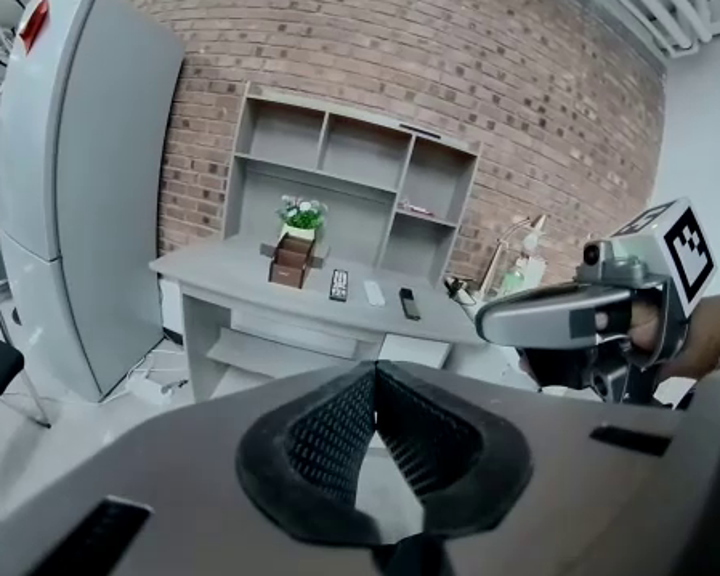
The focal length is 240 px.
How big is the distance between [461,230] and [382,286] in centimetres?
45.7

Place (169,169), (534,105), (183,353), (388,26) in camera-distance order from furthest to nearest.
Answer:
(183,353) → (169,169) → (534,105) → (388,26)

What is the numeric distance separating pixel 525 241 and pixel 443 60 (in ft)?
2.634

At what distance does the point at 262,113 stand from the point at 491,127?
965 millimetres

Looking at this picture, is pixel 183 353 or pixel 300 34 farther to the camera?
pixel 183 353

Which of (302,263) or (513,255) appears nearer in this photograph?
(302,263)

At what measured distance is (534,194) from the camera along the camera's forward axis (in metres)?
0.919

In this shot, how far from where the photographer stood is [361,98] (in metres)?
0.771

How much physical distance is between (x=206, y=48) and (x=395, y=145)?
38.02 inches

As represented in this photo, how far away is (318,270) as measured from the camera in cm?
87.5

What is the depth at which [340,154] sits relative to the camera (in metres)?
0.861

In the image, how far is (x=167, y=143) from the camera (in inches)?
32.63

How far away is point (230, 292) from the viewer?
0.621 meters

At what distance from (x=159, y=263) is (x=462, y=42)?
1.393 m

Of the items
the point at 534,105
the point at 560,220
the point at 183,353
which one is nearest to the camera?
the point at 534,105

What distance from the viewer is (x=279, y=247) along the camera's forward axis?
722mm

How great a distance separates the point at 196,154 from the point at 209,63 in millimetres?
416

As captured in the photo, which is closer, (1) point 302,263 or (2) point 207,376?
(1) point 302,263

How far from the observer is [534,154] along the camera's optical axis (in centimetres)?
83.8

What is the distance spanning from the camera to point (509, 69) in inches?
26.68

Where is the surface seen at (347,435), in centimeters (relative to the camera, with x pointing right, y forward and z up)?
(-0.5, 8.6, -5.6)

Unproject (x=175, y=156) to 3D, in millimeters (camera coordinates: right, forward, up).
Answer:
(-857, 858, 565)

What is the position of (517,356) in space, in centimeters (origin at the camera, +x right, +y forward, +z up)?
(43.8, 61.2, -20.8)
